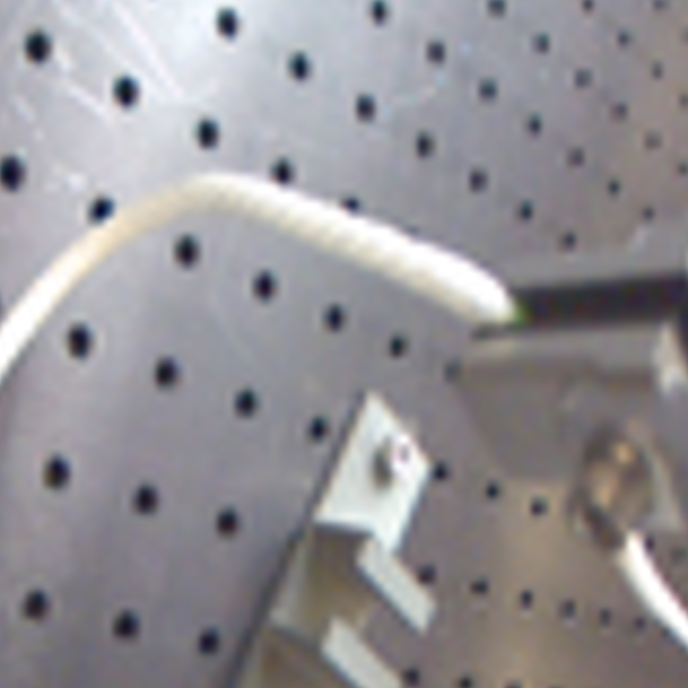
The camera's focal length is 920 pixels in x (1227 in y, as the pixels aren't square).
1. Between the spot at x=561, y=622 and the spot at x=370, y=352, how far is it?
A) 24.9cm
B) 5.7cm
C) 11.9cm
C) 11.9cm
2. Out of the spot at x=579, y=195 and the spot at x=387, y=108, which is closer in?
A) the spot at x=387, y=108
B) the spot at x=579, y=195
A) the spot at x=387, y=108
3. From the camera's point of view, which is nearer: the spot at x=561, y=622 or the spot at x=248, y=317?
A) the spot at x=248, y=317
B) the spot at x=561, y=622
A) the spot at x=248, y=317
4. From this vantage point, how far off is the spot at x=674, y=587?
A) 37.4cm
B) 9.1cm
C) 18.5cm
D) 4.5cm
A) 37.4cm
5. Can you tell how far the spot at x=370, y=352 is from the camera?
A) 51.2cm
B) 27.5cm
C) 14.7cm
B) 27.5cm
